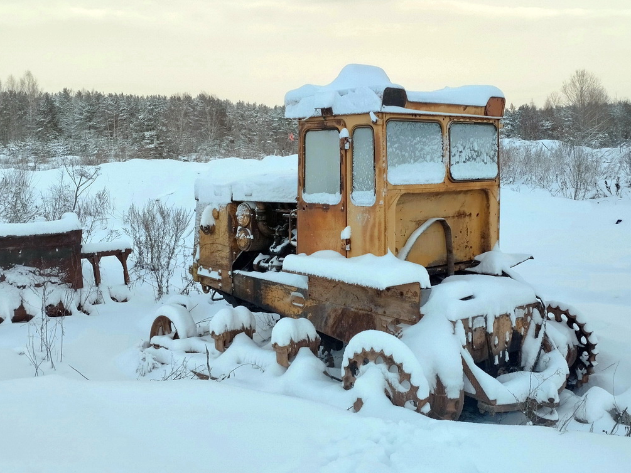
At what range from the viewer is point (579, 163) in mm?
16620

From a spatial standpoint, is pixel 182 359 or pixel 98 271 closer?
pixel 182 359

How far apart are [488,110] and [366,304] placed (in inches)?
75.7

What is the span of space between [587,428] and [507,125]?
41.7m

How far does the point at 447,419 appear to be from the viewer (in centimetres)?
345

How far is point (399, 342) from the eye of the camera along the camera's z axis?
3.61 metres

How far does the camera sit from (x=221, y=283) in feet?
19.3

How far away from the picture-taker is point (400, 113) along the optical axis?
13.4ft

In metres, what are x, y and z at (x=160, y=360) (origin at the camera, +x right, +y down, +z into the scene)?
(-1.38, 1.10, 5.15)

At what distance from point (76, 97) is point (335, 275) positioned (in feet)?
166

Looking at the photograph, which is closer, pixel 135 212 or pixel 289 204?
pixel 289 204

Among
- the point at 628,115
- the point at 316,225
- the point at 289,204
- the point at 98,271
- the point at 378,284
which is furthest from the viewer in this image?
the point at 628,115

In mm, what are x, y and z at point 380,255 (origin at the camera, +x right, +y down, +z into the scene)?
(474, 134, 4125)

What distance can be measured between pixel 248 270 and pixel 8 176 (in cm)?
1141

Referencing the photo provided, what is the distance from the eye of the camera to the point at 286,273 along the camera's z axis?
5198 mm

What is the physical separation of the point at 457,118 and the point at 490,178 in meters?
0.64

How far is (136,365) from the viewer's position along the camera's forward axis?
16.7 feet

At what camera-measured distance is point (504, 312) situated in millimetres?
4173

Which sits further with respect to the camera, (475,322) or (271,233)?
(271,233)

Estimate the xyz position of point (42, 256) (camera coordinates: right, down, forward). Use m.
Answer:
(-3.07, 0.22, 6.56)

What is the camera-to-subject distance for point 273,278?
17.2 feet

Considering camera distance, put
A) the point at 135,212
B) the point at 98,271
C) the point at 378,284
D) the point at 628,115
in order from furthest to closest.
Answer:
the point at 628,115, the point at 135,212, the point at 98,271, the point at 378,284

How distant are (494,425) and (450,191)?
1958mm
